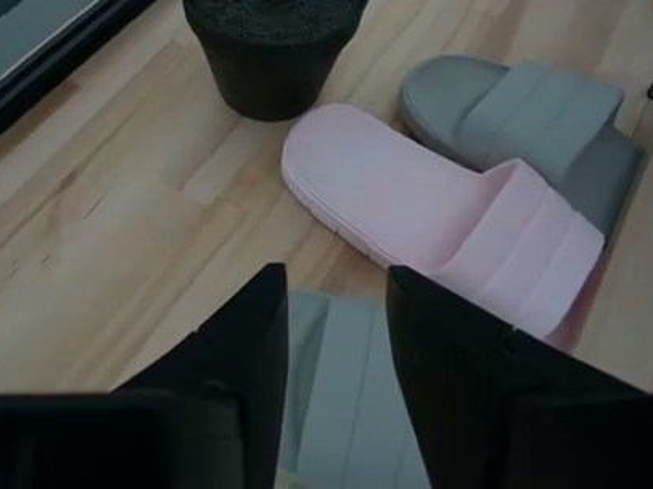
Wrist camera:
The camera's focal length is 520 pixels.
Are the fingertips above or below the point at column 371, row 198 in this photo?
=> Below.
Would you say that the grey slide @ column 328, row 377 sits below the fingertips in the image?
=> Yes.
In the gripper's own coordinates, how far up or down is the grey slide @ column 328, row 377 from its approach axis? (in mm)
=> Down: 116 mm.
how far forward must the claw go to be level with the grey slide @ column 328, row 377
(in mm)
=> 121 mm.
